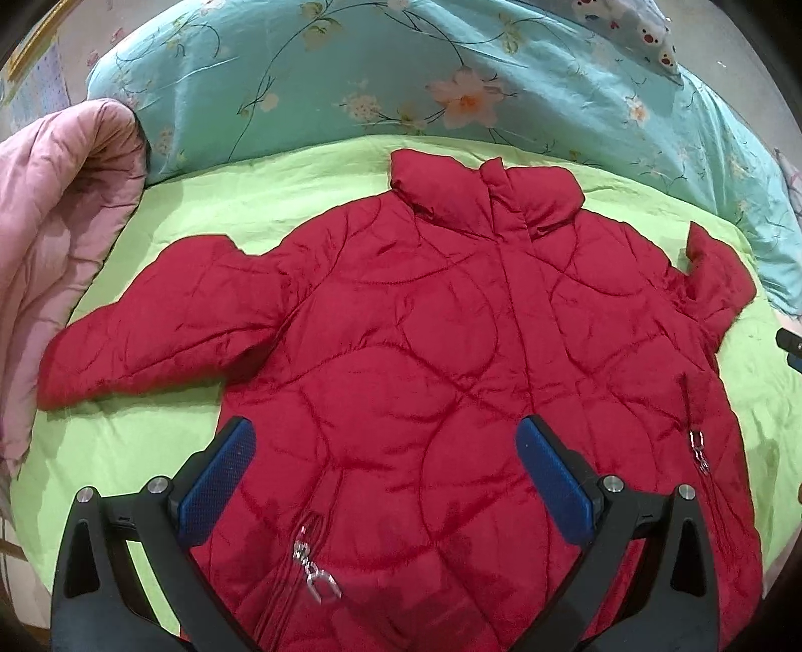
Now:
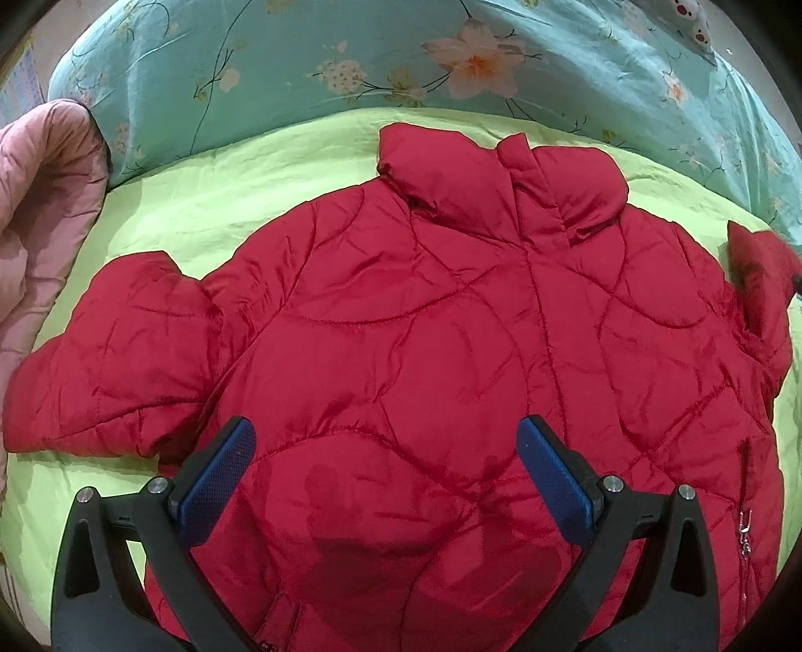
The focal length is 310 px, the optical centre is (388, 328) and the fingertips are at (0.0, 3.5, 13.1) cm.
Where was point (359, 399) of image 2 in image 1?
[386, 325]
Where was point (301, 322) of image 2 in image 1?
[344, 281]
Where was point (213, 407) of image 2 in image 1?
[283, 333]
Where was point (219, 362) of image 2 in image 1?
[289, 302]
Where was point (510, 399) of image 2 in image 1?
[484, 330]
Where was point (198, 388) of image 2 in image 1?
[274, 318]
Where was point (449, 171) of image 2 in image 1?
[443, 185]
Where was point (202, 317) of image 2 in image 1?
[275, 275]
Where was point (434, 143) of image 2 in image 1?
[432, 165]
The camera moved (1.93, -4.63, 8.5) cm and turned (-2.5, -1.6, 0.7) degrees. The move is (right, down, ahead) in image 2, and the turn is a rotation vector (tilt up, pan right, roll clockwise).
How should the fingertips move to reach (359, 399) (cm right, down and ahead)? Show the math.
In image 1: (386, 325)
Lens distortion: small
Without the rotation = (386, 325) rotated by (2.5, 1.6, -0.7) degrees = (395, 311)
Shift in y = 311 - 399 = -88 px
Pixels from centre = 311 - 328 = -17 px
Depth = (focal length * move down - pixels from centre * move ahead) / shift = (310 * (-4.63) - (-17) * 8.5) / (-88) = (-1435.3 - (-144.5)) / (-88) = -1290.8 / (-88) = 14.7 cm
Right of the camera = (x - centre x) * depth / focal length = (359 - 388) * 14.7 / 310 = -1.4 cm
Down from the camera = (y - centre y) * depth / focal length = (399 - 328) * 14.7 / 310 = 3.4 cm
Offset = (right, down, depth) - fingertips = (-1.4, 3.4, 14.7) - (0.0, 3.5, 13.1) = (-1.4, -0.1, 1.6) cm
Between the fingers? no
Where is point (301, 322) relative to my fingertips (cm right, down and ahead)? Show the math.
In image 1: (344, 281)
Lens distortion: small
Without the rotation = (344, 281) rotated by (2.5, 1.6, -0.7) degrees = (352, 268)
Shift in y = 268 - 322 = -54 px
Pixels from centre = 268 - 328 = -60 px
Depth = (focal length * move down - pixels from centre * move ahead) / shift = (310 * (-4.63) - (-60) * 8.5) / (-54) = (-1435.3 - (-510)) / (-54) = -925.3 / (-54) = 17.1 cm
Right of the camera ~ -5.0 cm
Down from the camera ~ -0.4 cm
Offset = (right, down, depth) - fingertips = (-5.0, -0.4, 17.1) - (0.0, 3.5, 13.1) = (-5.0, -3.9, 4.0) cm
Between the fingers? no
